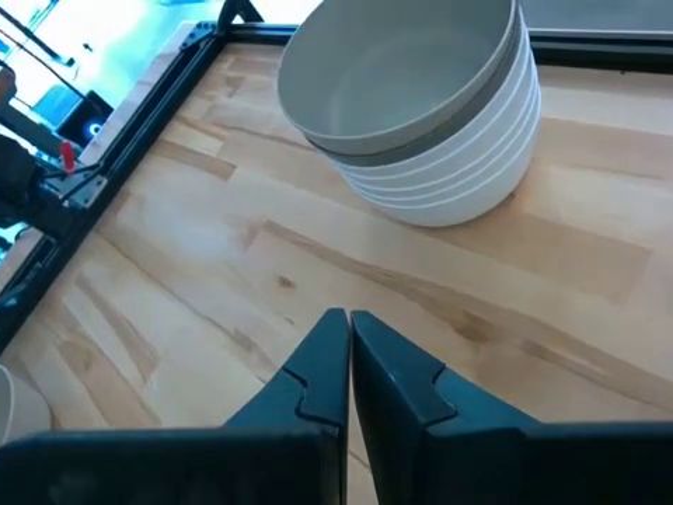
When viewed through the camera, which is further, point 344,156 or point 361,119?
point 361,119

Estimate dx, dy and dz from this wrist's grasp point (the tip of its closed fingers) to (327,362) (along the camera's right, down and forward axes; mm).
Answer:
(-7, 0, -33)

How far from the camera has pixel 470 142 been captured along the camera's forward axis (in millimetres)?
286

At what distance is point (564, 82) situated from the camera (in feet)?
1.283

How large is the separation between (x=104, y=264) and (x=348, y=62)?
420mm

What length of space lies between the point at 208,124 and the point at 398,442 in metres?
0.617

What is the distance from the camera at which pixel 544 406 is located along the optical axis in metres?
0.291

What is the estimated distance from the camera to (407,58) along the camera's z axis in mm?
371

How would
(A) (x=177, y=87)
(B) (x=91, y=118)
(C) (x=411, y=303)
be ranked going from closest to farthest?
(C) (x=411, y=303) → (A) (x=177, y=87) → (B) (x=91, y=118)

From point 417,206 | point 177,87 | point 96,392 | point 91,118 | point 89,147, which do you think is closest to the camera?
point 417,206

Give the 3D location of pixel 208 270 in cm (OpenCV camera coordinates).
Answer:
(-13.9, 1.9, 49.0)

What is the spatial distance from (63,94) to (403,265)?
7.162ft

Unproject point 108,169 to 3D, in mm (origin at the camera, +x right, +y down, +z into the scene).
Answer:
(-340, -125, 667)

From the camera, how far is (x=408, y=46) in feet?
1.204

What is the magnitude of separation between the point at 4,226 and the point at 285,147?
39.1 centimetres

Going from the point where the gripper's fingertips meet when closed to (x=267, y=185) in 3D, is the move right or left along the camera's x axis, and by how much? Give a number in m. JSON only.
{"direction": "left", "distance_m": 0.083}

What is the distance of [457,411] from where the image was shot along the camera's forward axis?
0.209 feet

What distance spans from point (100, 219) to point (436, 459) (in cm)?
68.8

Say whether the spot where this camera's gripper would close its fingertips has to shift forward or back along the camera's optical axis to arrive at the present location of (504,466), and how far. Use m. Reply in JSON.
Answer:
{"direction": "back", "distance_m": 0.065}

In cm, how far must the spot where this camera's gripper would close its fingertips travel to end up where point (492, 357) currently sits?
23.7

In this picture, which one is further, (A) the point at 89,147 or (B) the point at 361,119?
(A) the point at 89,147

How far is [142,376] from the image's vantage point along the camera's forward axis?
462 mm

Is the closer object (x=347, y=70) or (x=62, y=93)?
(x=347, y=70)

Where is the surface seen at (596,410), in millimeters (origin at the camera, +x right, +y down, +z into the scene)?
(154, 93, 278)

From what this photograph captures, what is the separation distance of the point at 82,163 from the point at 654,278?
762 millimetres

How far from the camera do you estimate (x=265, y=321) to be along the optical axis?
422 mm

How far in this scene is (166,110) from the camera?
26.44 inches
